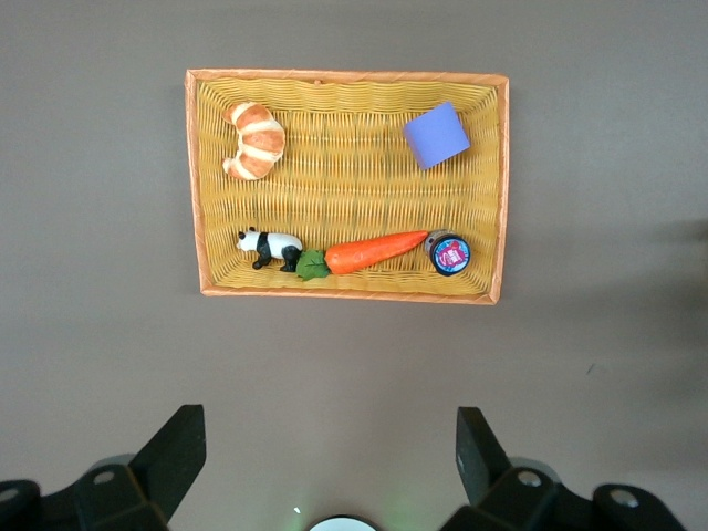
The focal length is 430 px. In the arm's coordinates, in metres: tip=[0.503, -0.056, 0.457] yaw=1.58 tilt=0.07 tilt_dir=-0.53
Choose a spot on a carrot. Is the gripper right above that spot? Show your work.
Carrot: at (350, 257)
Going straight down, the gripper lands at: (360, 269)
Gap right in the picture ≈ -0.014 m
Gap up in the picture ≈ 0.019 m
Picture right, in the arm's axes = (cos(yaw), sin(yaw)) = (cos(1.58), sin(1.58)) = (-0.009, 1.000)
Picture up, in the arm's axes = (-sin(yaw), cos(yaw)) = (-1.000, -0.009)
Move = gap right × picture right + gap up × picture up = -0.014 × (-0.009, 1.000) + 0.019 × (-1.000, -0.009) = (-0.019, -0.014) m
Target = tip + move = (0.503, -0.056) + (-0.019, -0.014) = (0.484, -0.070) m
Distance to move = √((-0.019)² + (-0.014)²) = 0.024 m
Lined up (within 0.02 m)? 0.024 ≥ 0.02, so no
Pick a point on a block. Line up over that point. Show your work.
Block: at (436, 137)
Going straight down, the gripper lands at: (360, 269)
Gap right in the picture ≈ 0.097 m
Gap up in the picture ≈ 0.167 m
Picture right, in the arm's axes = (cos(yaw), sin(yaw)) = (cos(1.58), sin(1.58)) = (-0.009, 1.000)
Picture up, in the arm's axes = (-sin(yaw), cos(yaw)) = (-1.000, -0.009)
Move = gap right × picture right + gap up × picture up = 0.097 × (-0.009, 1.000) + 0.167 × (-1.000, -0.009) = (-0.168, 0.095) m
Target = tip + move = (0.503, -0.056) + (-0.168, 0.095) = (0.335, 0.039) m
Distance to move = √((-0.168)² + 0.095²) = 0.193 m
Lined up before the move (within 0.02 m)? 0.193 ≥ 0.02, so no
